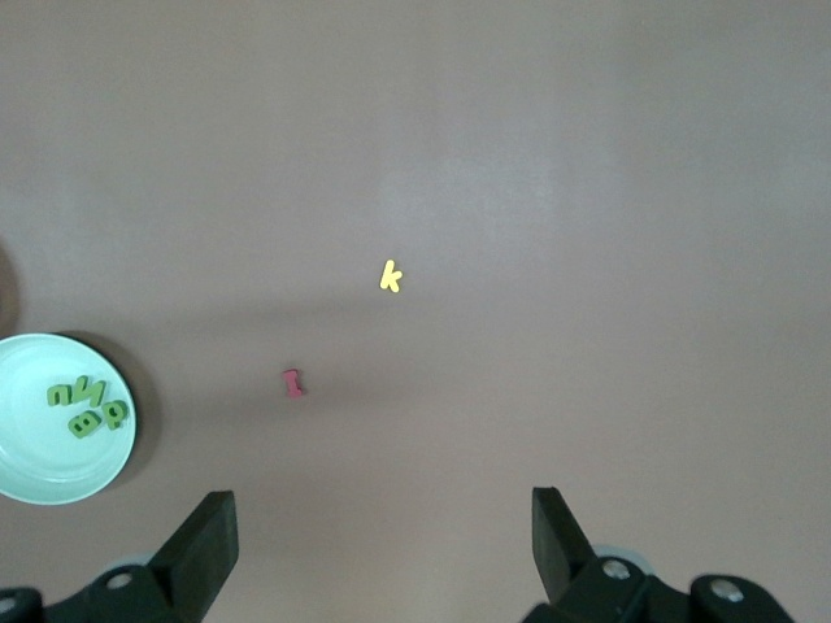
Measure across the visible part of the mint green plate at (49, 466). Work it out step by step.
Physical size ≈ 19.3 cm
Edge pixels: (68, 338), (68, 502)
Apparent size = 502 - 338 = 164 px
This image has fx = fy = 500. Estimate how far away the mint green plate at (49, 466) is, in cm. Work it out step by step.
Depth = focal length * physical size / apparent size = 500 * 19.3 / 164 = 58.8 cm
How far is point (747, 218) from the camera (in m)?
0.589
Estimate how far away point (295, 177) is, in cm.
56.3
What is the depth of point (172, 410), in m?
0.591
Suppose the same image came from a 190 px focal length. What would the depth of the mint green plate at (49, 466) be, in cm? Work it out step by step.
Depth = focal length * physical size / apparent size = 190 * 19.3 / 164 = 22.4 cm
